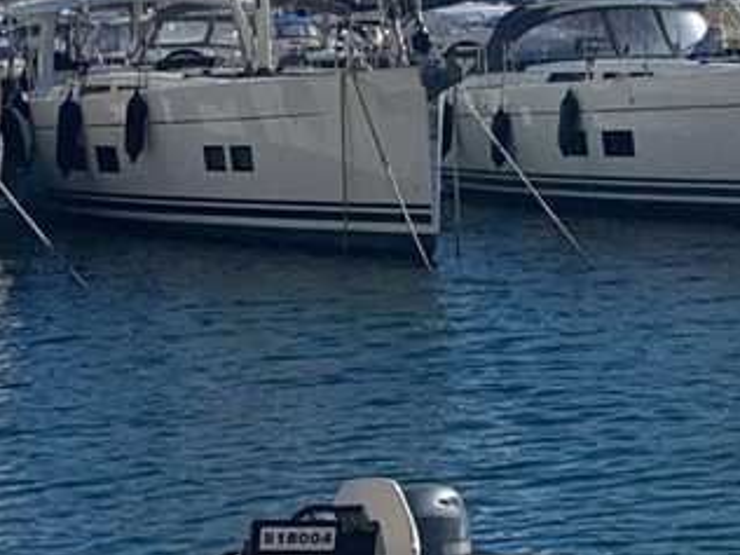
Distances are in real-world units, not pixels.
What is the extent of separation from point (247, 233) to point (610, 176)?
17.0 ft

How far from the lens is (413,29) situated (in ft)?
98.7

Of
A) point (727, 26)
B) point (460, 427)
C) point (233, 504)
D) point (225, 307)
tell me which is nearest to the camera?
point (233, 504)

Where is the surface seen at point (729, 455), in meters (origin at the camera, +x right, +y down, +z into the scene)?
(2.26, 1.12, 15.59)

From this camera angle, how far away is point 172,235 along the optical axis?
2951 centimetres

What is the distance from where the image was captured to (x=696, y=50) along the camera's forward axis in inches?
1330

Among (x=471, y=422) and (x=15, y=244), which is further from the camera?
(x=15, y=244)

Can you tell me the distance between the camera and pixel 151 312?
23.6 metres

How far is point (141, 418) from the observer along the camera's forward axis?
17677 millimetres

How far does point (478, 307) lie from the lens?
76.9ft

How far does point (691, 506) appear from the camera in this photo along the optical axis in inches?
552

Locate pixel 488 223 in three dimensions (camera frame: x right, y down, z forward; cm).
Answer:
(151, -69, 3162)

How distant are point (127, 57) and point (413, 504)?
77.0 ft

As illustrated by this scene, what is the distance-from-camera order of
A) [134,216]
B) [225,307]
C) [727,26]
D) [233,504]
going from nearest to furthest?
[233,504] < [225,307] < [134,216] < [727,26]

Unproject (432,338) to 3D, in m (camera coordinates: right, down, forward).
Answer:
(0.54, 0.53, 21.54)

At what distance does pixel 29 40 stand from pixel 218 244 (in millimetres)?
7655

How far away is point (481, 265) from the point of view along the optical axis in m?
27.0

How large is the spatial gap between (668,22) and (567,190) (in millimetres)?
3963

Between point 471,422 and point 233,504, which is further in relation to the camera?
point 471,422

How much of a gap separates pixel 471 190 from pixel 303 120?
7986 mm

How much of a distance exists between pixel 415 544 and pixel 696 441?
6160 millimetres

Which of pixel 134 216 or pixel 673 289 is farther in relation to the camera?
pixel 134 216

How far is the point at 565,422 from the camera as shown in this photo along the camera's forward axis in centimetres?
1711
